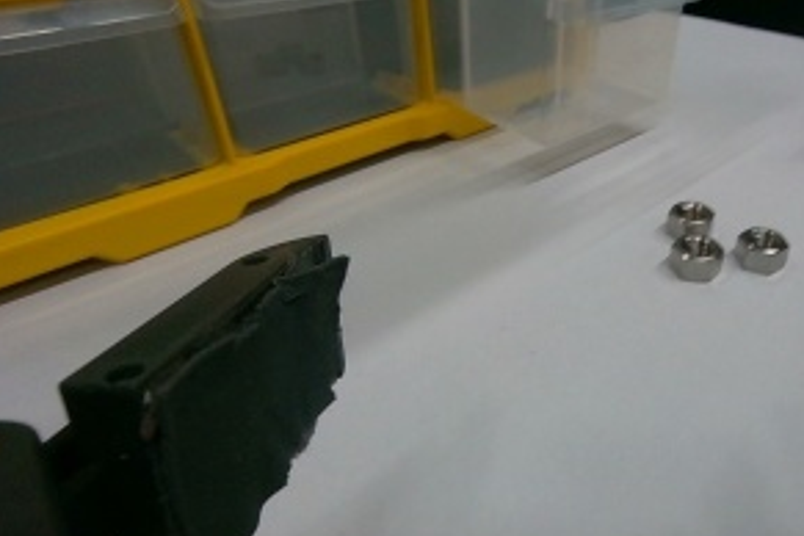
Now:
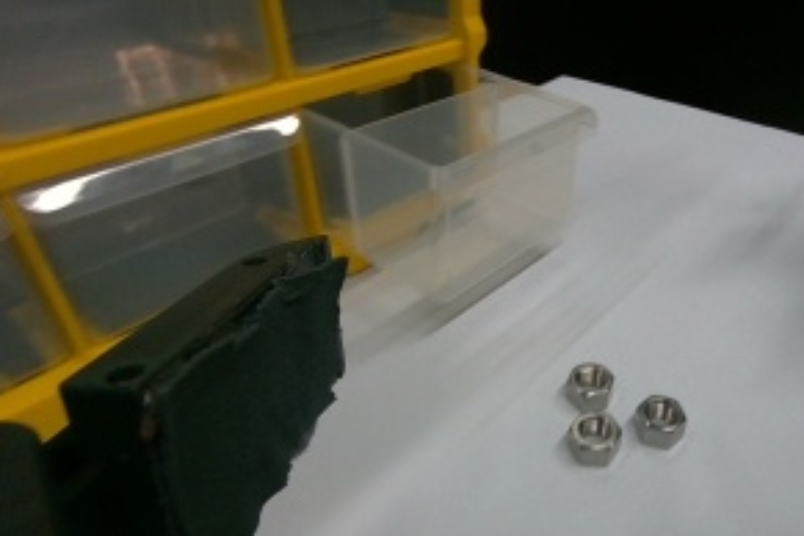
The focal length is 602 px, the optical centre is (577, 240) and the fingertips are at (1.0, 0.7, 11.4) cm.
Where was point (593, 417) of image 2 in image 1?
[695, 237]
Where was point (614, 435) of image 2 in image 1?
[716, 254]
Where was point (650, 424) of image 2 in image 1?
[752, 246]
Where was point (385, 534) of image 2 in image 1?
[494, 316]
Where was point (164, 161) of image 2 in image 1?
out of view
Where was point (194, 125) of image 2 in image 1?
out of view
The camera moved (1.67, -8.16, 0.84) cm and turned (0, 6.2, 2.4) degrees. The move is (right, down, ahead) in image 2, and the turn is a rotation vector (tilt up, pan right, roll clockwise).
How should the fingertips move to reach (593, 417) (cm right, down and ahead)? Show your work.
Match in image 1: (695, 237)
Lens distortion: small
Corrected for the turn = (695, 237) rotated by (0, -6.2, -2.4) degrees = (628, 234)
Parallax in y = 234 − 417 = -183 px
Pixels from centre = 234 − 240 = -6 px
Depth = (focal length × move down − pixels from centre × move ahead) / parallax = (602 × (-8.16) − (-6) × 0.84) / (-183) = (-4912.32 − (-5.04)) / (-183) = -4907.28 / (-183) = 26.8 cm
Right of the camera = (x − centre x) × depth / focal length = (593 − 577) × 26.8 / 602 = 0.7 cm
Down from the camera = (y − centre y) × depth / focal length = (417 − 240) × 26.8 / 602 = 7.9 cm
Offset = (right, down, depth) − fingertips = (0.7, 7.9, 26.8) − (1.0, 0.7, 11.4) = (-0.3, 7.2, 15.4) cm
Is that point where the fingertips would close? no
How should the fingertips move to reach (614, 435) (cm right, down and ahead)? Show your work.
Match in image 1: (716, 254)
Lens distortion: small
Corrected for the turn = (716, 254) rotated by (0, -6.2, -2.4) degrees = (649, 249)
Parallax in y = 249 − 435 = -186 px
Pixels from centre = 249 − 240 = 9 px
Depth = (focal length × move down − pixels from centre × move ahead) / parallax = (602 × (-8.16) − 9 × 0.84) / (-186) = (-4912.32 − 7.56) / (-186) = -4919.88 / (-186) = 26.5 cm
Right of the camera = (x − centre x) × depth / focal length = (614 − 577) × 26.5 / 602 = 1.6 cm
Down from the camera = (y − centre y) × depth / focal length = (435 − 240) × 26.5 / 602 = 8.6 cm
Offset = (right, down, depth) − fingertips = (1.6, 8.6, 26.5) − (1.0, 0.7, 11.4) = (0.6, 7.9, 15.1) cm
Is that point where the fingertips would close? no
